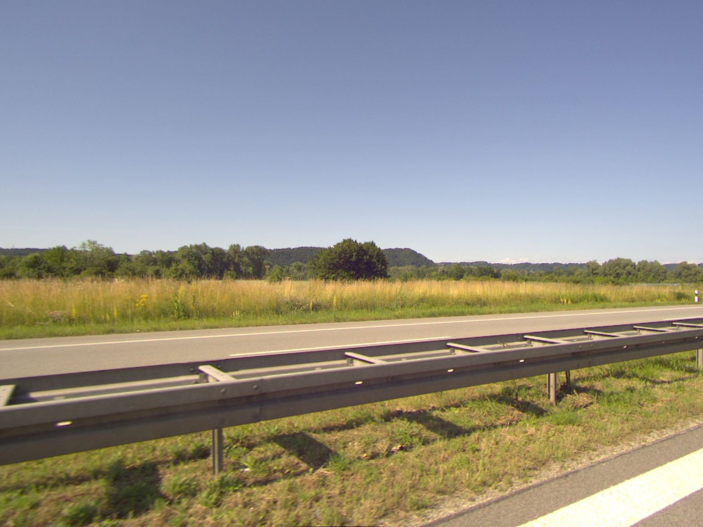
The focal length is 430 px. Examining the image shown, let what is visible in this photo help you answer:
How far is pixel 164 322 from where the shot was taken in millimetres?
14170

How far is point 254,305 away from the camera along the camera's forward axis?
19789 millimetres

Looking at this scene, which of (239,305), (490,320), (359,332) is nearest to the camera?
(359,332)

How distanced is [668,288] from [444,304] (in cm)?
3171

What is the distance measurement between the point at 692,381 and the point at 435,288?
20540 millimetres

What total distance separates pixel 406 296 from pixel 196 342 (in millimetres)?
16641

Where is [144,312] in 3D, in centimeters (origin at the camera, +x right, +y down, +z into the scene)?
(-829, 188, 1711)

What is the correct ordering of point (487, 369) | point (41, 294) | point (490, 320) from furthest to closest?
point (41, 294) → point (490, 320) → point (487, 369)

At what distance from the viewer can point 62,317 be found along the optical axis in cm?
1561

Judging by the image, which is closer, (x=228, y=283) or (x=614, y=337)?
(x=614, y=337)

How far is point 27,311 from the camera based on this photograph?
15346mm

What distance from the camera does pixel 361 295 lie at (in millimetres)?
23088

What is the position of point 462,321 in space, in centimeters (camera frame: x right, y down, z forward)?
(375, 190, 1477)

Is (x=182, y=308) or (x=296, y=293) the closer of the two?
(x=182, y=308)

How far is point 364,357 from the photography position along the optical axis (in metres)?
3.75

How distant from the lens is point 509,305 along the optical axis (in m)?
22.9

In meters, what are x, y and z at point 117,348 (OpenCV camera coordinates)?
(-4.81, 1.69, 8.81)

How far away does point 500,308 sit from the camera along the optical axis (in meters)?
22.4

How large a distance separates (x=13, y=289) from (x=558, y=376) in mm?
18012

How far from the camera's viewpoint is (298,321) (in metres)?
15.0

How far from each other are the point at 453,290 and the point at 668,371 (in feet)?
67.5

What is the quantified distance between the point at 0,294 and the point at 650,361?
19.2 metres
